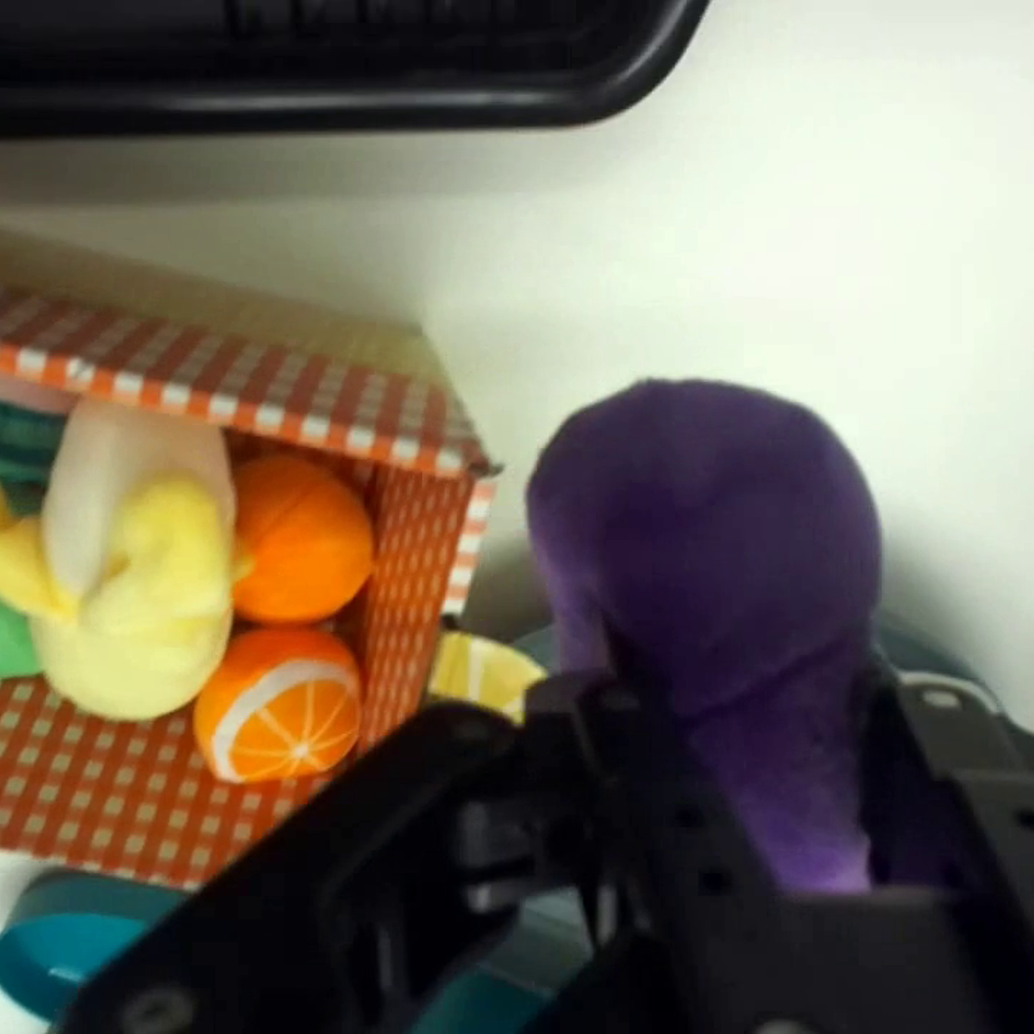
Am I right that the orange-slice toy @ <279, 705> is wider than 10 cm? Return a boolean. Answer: false
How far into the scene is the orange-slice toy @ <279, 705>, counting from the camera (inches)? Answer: Measured from the camera, the orange-slice toy @ <279, 705> is 12.7 in away.
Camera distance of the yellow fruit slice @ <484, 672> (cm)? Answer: Along the camera's viewing axis, the yellow fruit slice @ <484, 672> is 27.2 cm out.
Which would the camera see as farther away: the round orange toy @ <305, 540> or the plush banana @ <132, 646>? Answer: Comparing how far the round orange toy @ <305, 540> and the plush banana @ <132, 646> are from the camera, the farther is the round orange toy.
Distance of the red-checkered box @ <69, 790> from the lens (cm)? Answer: The red-checkered box @ <69, 790> is at a depth of 34.5 cm.
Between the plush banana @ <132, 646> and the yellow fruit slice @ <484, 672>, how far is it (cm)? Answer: The segment joining the yellow fruit slice @ <484, 672> and the plush banana @ <132, 646> has a length of 9.2 cm.
